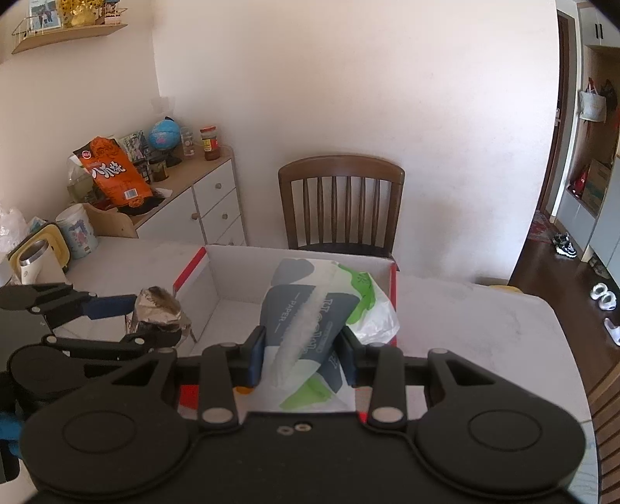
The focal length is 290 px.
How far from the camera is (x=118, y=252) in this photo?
621 mm

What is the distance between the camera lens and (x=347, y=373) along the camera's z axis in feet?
0.344

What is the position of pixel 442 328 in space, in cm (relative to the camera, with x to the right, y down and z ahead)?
(21.1, 9.7, 39.4)

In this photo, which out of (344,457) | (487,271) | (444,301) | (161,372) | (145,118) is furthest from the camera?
(487,271)

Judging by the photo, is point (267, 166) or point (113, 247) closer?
point (113, 247)

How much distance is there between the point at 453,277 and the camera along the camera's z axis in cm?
118.5

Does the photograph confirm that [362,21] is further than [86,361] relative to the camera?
Yes

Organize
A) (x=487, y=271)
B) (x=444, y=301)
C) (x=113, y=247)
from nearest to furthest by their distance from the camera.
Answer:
1. (x=444, y=301)
2. (x=113, y=247)
3. (x=487, y=271)

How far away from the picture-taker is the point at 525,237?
96.3cm

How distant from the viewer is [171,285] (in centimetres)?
50.9

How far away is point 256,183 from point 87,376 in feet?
3.742

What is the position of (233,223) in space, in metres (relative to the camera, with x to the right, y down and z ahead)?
(-0.300, -0.179, 1.201)

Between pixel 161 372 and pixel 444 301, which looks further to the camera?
pixel 444 301

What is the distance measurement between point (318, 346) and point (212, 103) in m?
1.169

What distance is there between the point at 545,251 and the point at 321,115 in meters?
2.094

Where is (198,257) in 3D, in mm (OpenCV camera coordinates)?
(-151, -11, 399)

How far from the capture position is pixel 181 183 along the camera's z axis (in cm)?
88.7

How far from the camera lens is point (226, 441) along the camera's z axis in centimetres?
4.8

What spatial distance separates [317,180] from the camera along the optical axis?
1022mm

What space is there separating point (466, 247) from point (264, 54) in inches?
43.60

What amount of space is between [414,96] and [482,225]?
0.575m

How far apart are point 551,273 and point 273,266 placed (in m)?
2.179

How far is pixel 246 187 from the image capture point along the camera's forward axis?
3.932 feet
